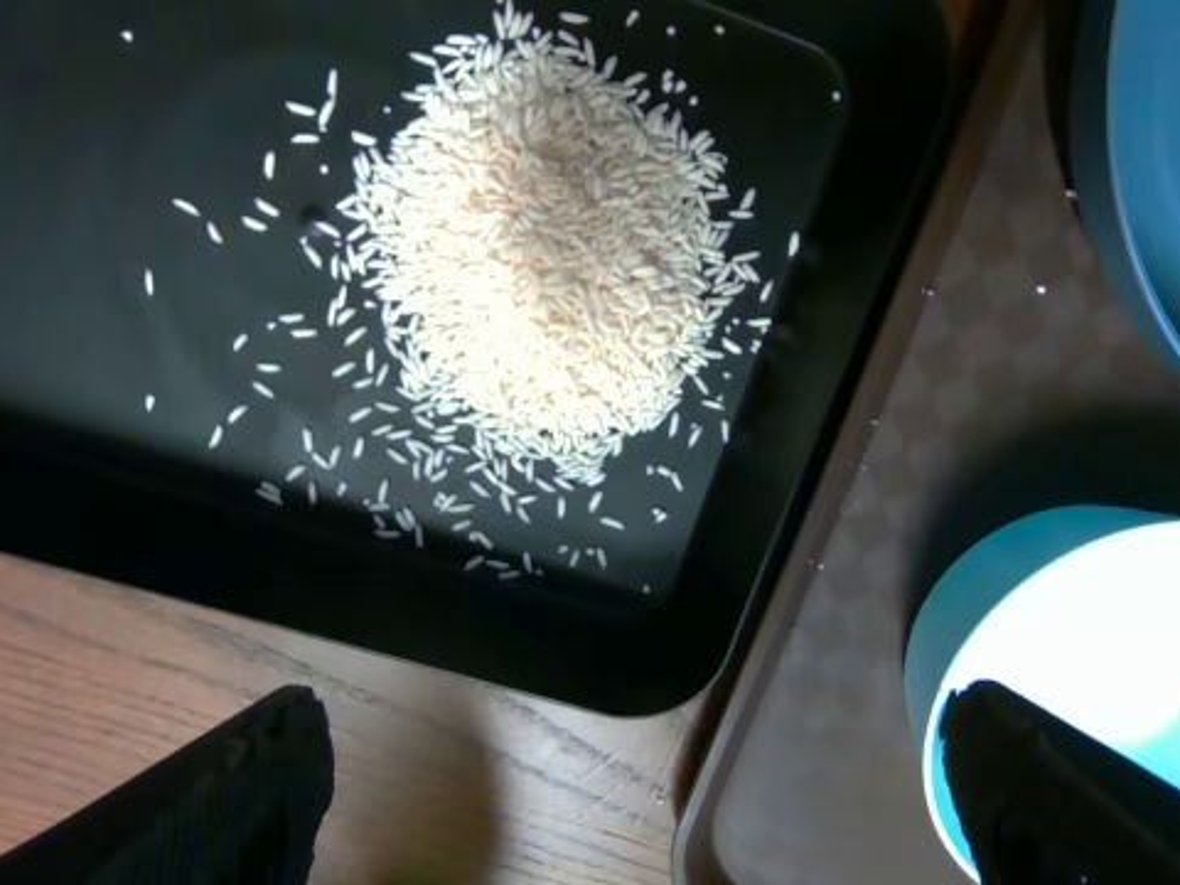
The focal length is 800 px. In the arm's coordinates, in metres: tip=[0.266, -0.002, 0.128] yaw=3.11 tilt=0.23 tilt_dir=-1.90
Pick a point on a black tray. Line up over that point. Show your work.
Black tray: at (13, 456)
Where the gripper would land: (596, 453)
Offset right in the picture ≈ -0.159 m
Offset up in the picture ≈ 0.000 m
Picture right, in the arm's axes = (cos(yaw), sin(yaw)) = (cos(3.11), sin(3.11)) = (-1.000, 0.032)
Picture up, in the arm's axes = (-sin(yaw), cos(yaw)) = (-0.032, -1.000)
Move = offset right × picture right + offset up × picture up = -0.159 × (-1.000, 0.032) + 0.000 × (-0.032, -1.000) = (0.159, -0.005) m
Goal = tip + move = (0.266, -0.002) + (0.159, -0.005) = (0.425, -0.007) m
Distance to move = √(0.159² + (-0.005)²) = 0.159 m
Lined up to begin with (within 0.02 m)? 0.159 ≥ 0.02, so no
